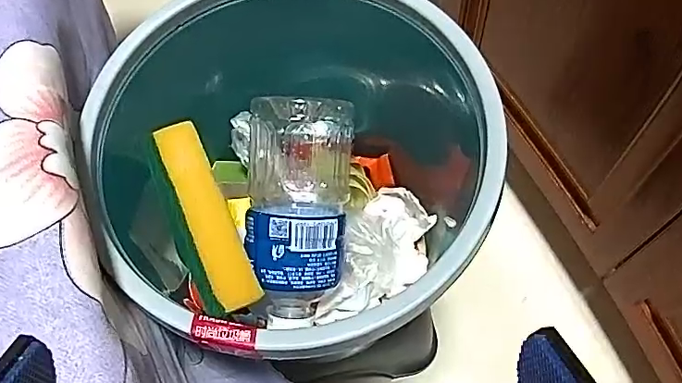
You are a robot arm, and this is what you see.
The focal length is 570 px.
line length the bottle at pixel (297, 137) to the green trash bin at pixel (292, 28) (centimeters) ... 7.8
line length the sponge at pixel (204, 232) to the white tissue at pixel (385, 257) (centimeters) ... 13.3
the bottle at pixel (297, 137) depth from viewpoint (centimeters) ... 35.8
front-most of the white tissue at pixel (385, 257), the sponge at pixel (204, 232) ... sponge
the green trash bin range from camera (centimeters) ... 37.6
